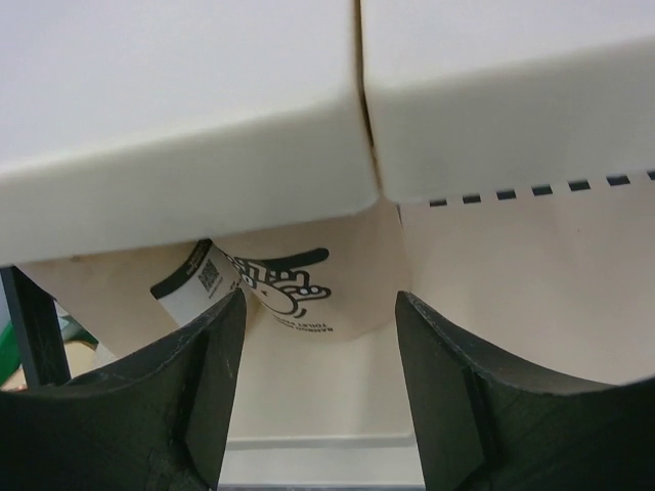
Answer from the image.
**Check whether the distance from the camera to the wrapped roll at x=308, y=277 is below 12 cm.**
nope

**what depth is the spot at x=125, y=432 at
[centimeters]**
6 cm, roughly.

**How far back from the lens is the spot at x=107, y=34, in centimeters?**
Looks like 8 cm.

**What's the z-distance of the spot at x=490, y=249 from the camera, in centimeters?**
It's roughly 27 cm from the lens.

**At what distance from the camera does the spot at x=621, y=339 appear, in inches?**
It's about 8 in away.

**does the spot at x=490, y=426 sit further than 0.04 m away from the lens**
yep

